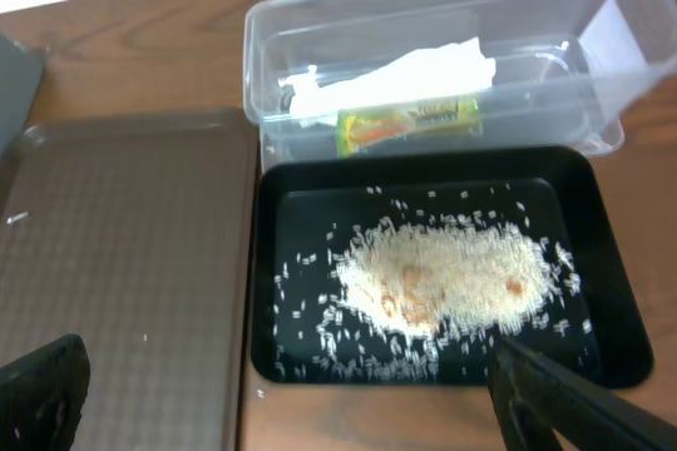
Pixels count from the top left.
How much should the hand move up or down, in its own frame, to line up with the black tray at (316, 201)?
down by 0.071 m

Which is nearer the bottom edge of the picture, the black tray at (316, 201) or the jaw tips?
the jaw tips

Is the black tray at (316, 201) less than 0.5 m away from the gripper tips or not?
yes

